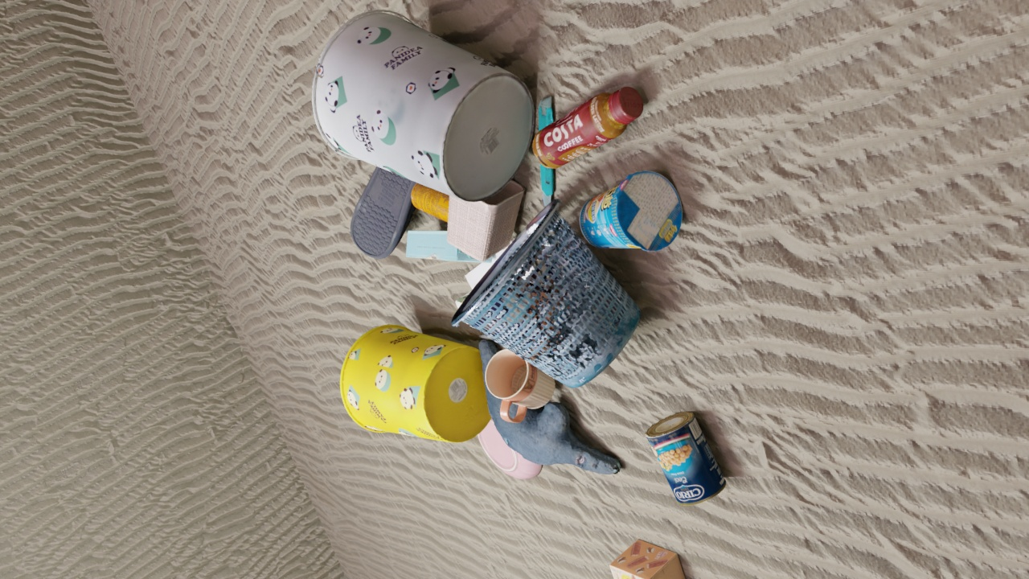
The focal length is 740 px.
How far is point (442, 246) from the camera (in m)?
1.266
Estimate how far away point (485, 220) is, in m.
1.107
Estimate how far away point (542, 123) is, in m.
1.048
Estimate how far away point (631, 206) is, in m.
0.887
